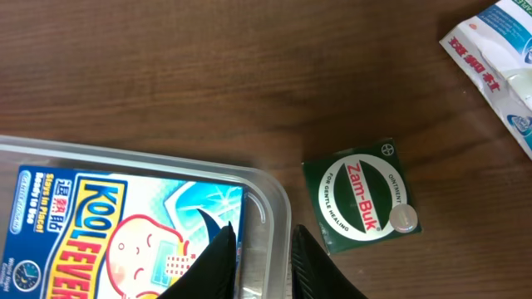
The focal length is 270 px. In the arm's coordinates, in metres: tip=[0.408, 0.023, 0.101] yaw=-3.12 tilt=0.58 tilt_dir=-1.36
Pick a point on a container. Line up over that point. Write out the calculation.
Container: at (22, 150)
Where the gripper would land: (281, 215)
Offset right in the picture: about -0.227 m
Offset up in the picture: about 0.051 m
Picture right, in the arm's axes = (cos(yaw), sin(yaw)) = (cos(-3.12), sin(-3.12)) = (-1.000, -0.022)
Picture up, in the arm's axes = (-sin(yaw), cos(yaw)) = (0.022, -1.000)
Move = offset right * picture right + offset up * picture up = -0.227 * (-1.000, -0.022) + 0.051 * (0.022, -1.000) = (0.228, -0.046) m
Goal = tip + move = (0.408, 0.023) + (0.228, -0.046) = (0.636, -0.023) m
Length of the move = sqrt(0.228^2 + (-0.046)^2) = 0.233 m
Lined up already (within 0.02 m)? 0.233 >= 0.02, so no
